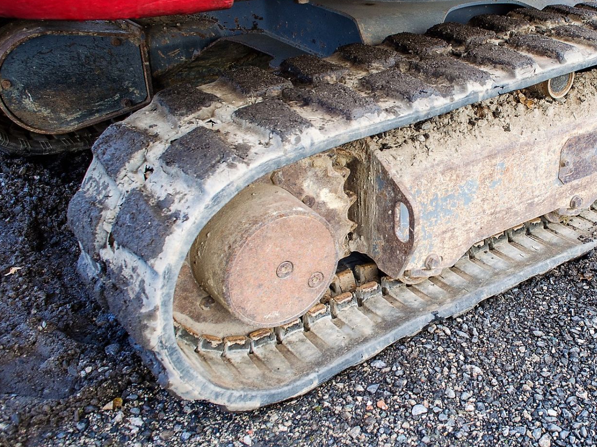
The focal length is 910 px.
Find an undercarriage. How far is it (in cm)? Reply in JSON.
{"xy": [424, 177], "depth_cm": 196.2}
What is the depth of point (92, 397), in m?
1.86
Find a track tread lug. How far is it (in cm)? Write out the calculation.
Position in the image: (334, 99)
Edges: (284, 90), (380, 109)
Size in pixels = √((380 − 284)² + (109 − 90)²) = 98 px
Real size ≈ 18.5 cm
Depth = focal length × real size / size in pixels = 910 × 18.5 / 98 = 171.8 cm
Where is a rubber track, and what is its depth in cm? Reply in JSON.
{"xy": [375, 98], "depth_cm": 176.6}
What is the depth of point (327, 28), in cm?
217.1
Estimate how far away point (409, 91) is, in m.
1.77
